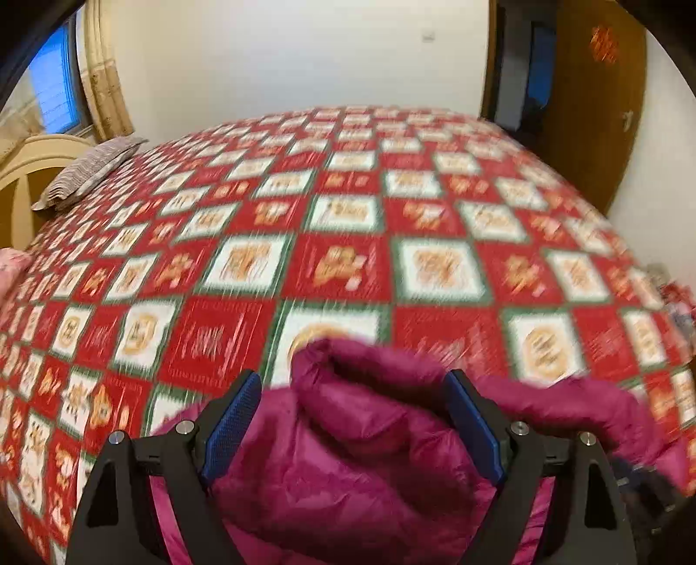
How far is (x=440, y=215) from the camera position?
324 millimetres

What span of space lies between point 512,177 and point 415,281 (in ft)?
1.238

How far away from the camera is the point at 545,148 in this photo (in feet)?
4.787

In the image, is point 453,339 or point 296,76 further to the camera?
point 296,76

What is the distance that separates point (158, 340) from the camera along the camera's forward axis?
0.212m

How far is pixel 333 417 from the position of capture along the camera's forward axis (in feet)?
0.477

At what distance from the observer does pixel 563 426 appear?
12.5cm

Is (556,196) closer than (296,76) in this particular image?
Yes

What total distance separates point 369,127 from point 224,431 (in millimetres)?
734

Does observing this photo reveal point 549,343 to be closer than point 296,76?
Yes

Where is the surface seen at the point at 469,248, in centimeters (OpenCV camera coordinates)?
(13.4, -5.9, 28.1)

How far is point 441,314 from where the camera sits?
0.226 metres

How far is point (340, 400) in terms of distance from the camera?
0.148 m

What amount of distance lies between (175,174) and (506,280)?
2.361ft

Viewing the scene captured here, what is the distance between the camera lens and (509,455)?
6.1 centimetres

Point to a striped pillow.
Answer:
(91,169)

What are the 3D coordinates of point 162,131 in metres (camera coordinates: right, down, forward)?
(-1.258, -1.116, 1.184)

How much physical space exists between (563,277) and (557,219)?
0.154m
